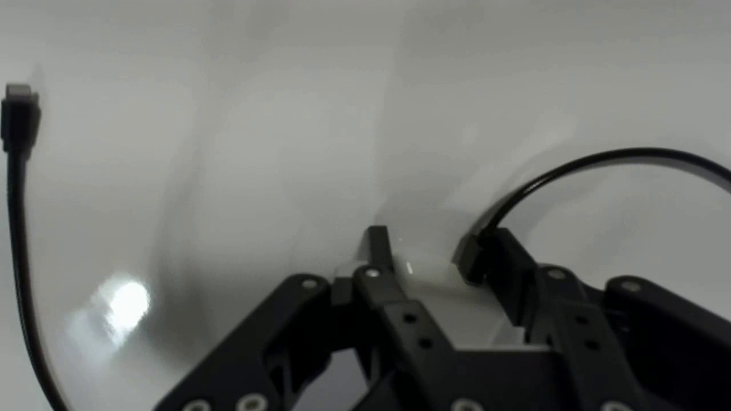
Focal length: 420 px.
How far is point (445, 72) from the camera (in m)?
0.156
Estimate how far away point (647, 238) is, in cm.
18.5
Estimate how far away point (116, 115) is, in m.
0.152
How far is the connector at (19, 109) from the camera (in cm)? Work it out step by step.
True span: about 2.4 cm
Edge pixels: (19, 84), (19, 152)
Span in the image = 152 - 84 = 68 px
Depth = focal length * true span / span in the image = 420 * 2.4 / 68 = 14.8 cm
